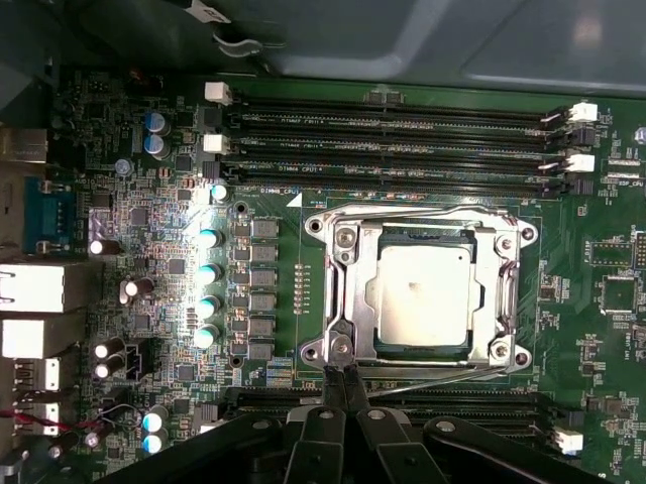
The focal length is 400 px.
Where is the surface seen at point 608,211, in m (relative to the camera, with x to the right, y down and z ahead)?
(0.132, -0.018, 0.182)

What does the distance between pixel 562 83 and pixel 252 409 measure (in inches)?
7.70

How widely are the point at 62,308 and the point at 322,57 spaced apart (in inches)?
5.50

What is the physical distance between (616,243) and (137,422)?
232 mm

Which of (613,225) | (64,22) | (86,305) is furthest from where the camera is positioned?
(613,225)

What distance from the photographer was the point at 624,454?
0.609 ft

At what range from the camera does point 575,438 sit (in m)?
0.16

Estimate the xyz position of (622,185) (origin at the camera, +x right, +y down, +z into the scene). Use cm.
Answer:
(13.9, -3.0, 18.2)

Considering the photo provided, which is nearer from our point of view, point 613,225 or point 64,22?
point 64,22

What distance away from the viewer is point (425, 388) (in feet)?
0.59

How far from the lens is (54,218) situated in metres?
0.16

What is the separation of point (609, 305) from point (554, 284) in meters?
0.03

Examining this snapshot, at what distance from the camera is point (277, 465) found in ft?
0.34

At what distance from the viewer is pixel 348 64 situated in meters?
0.17

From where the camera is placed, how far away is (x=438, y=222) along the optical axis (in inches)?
6.92

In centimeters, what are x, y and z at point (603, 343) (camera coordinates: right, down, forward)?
(13.1, 4.4, 18.4)

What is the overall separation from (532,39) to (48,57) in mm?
164

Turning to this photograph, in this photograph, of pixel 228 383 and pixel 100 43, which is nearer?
pixel 100 43

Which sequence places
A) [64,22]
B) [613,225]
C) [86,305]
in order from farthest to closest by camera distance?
[613,225] > [86,305] > [64,22]

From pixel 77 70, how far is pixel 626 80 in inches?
9.21

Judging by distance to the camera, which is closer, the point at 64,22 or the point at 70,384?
the point at 64,22

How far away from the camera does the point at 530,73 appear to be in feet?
0.54

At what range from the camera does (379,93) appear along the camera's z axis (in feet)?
0.57
